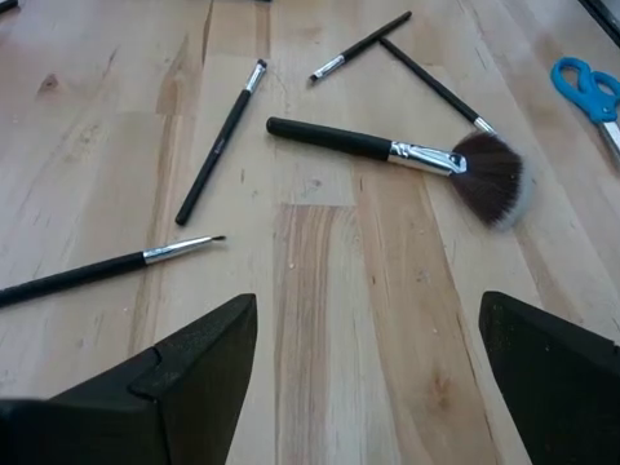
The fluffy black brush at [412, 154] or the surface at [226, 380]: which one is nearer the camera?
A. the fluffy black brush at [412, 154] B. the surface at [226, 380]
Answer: B. the surface at [226, 380]
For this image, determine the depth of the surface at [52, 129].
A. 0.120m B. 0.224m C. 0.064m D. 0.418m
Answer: B. 0.224m
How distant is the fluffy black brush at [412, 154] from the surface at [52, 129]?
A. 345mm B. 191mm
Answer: B. 191mm
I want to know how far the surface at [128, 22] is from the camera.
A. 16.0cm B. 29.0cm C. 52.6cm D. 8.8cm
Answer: B. 29.0cm
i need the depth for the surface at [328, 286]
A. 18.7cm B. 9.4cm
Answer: A. 18.7cm
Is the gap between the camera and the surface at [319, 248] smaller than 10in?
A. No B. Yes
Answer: B. Yes
